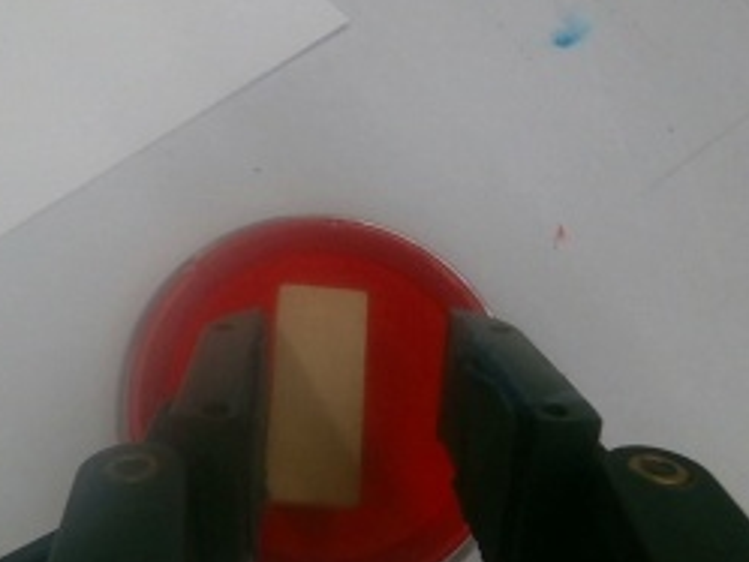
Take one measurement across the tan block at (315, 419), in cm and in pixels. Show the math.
Real size ≈ 3.1 cm
Edges: (311, 507), (321, 288)
Size in pixels = √((321 - 311)² + (507 - 288)²) = 219 px
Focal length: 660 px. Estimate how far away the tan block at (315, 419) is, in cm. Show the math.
Distance from the camera = focal length × real size / size in pixels = 660 × 3.1 / 219 = 9.3 cm
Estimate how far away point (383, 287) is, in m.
0.136
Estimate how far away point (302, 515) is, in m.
0.123
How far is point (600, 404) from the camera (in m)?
0.146
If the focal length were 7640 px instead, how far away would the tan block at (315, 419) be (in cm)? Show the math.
Distance from the camera = focal length × real size / size in pixels = 7640 × 3.1 / 219 = 108.1 cm
